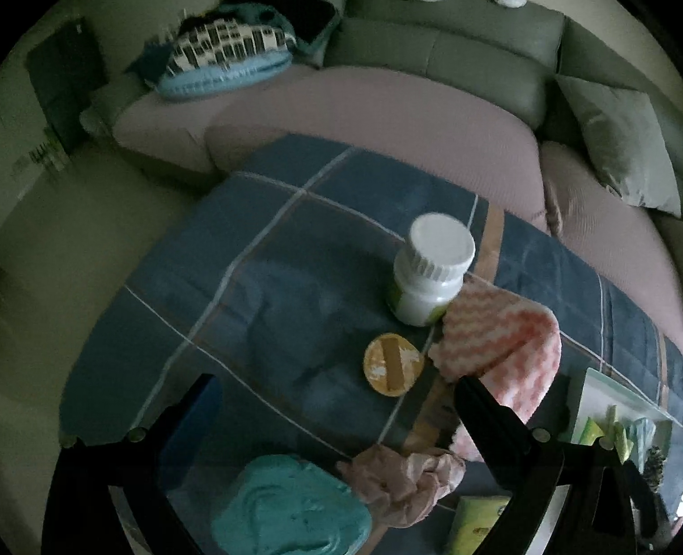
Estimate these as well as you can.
How far away does the point at (289, 514) sit from the point where this was shot? (Unit: mm) Reply in plain English. -> Seen from the camera, the point at (289, 514) lies at a depth of 100 mm.
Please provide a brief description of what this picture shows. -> A dark gripper is positioned over a cloth-covered table holding a white bottle, a round yellowish item, a pink cloth and other small objects, with a sofa in the background.
How far apart, point to point, are the pink-white fuzzy cloth at (498, 344) and the pink scrunchie at (405, 482)? (Unit: mm) Reply in plain English. -> The straight-line distance between the pink-white fuzzy cloth at (498, 344) and the pink scrunchie at (405, 482) is 127 mm.
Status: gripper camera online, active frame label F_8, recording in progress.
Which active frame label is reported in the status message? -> The reported active frame label is F_8.
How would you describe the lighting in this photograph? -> Rather dim
The pink-white fuzzy cloth at (498, 344) — depth? (Unit: mm) Reply in plain English. -> The pink-white fuzzy cloth at (498, 344) lies at roughly 189 mm from the camera.
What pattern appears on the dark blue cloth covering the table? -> Intersecting pale lines forming large checks
